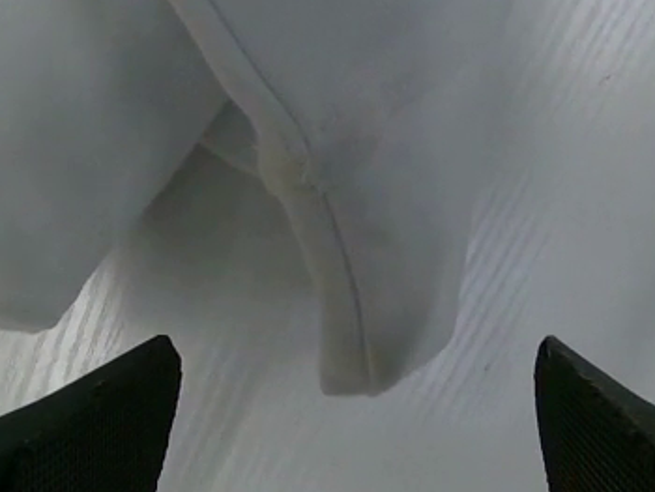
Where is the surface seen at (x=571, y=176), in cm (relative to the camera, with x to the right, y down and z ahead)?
(7.3, -2.1, 21.4)

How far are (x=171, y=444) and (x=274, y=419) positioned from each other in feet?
0.10

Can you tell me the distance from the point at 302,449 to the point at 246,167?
0.09 m

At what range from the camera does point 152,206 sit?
0.654ft

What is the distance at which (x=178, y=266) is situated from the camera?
0.20 metres

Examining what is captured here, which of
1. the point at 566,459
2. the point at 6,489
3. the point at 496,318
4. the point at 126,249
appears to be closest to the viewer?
the point at 6,489

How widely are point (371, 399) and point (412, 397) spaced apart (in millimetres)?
13

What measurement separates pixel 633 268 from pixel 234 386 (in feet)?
0.42

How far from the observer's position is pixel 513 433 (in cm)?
23.2

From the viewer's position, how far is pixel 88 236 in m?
0.18

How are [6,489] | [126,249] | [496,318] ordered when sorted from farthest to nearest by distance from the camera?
1. [496,318]
2. [126,249]
3. [6,489]

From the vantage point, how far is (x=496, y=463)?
23.4 centimetres

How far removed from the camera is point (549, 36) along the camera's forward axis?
203 millimetres

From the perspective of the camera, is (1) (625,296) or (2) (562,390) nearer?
(2) (562,390)

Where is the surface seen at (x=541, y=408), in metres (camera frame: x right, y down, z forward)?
(0.041, 0.031, 0.137)

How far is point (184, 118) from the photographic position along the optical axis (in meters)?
0.18

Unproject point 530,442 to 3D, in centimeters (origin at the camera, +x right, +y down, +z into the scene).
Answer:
(6.6, 6.4, 23.4)

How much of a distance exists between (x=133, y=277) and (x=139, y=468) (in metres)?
0.08

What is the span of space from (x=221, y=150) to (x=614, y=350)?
0.14 meters

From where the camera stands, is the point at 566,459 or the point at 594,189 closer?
the point at 566,459

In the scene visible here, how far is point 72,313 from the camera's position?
203 millimetres

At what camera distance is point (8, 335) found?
203 mm

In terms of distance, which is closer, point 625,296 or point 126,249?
point 126,249
